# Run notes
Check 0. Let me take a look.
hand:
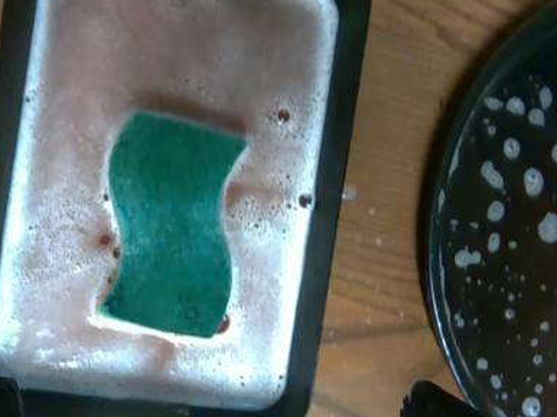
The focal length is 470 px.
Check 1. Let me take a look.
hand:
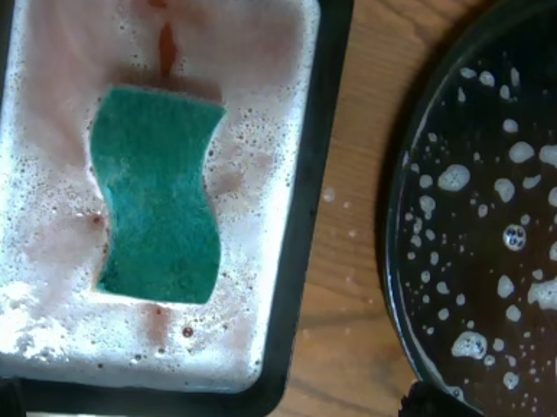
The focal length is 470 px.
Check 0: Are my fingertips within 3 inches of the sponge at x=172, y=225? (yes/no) No.
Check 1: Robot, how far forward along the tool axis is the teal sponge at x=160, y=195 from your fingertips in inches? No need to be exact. ~7 inches.
